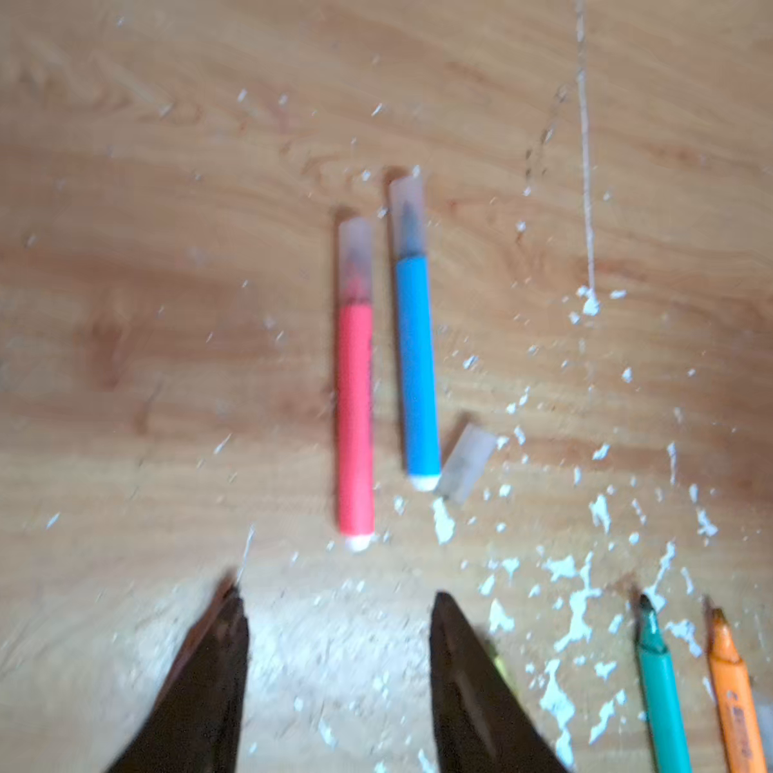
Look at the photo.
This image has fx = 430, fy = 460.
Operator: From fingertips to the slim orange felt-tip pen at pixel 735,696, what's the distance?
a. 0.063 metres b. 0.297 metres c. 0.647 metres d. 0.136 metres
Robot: b
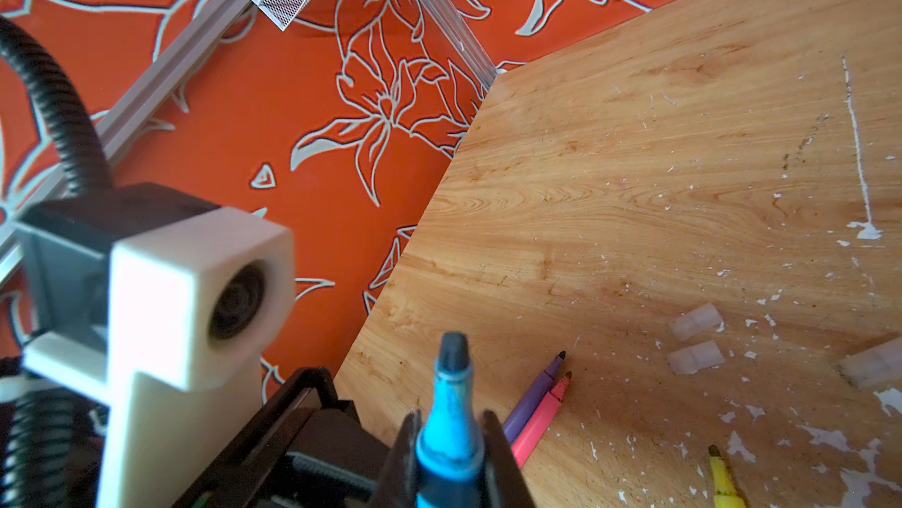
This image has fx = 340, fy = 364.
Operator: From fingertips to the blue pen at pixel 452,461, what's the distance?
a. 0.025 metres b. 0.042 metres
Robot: a
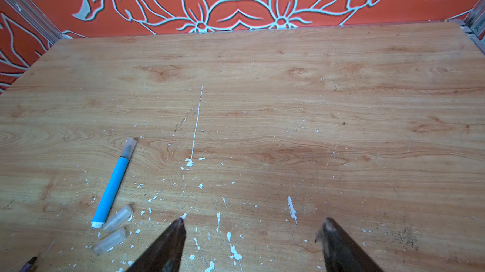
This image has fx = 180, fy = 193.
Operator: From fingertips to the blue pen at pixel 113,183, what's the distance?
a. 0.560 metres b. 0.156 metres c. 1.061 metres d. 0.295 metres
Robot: d
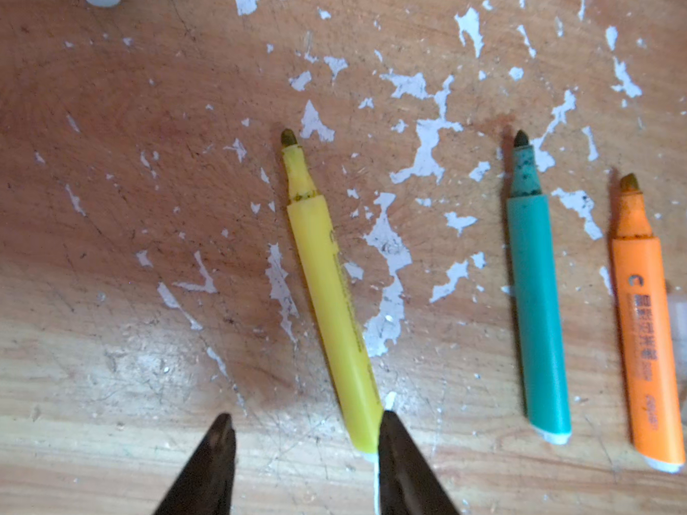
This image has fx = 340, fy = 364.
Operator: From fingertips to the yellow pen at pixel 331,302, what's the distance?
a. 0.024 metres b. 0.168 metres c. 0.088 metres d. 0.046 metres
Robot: d
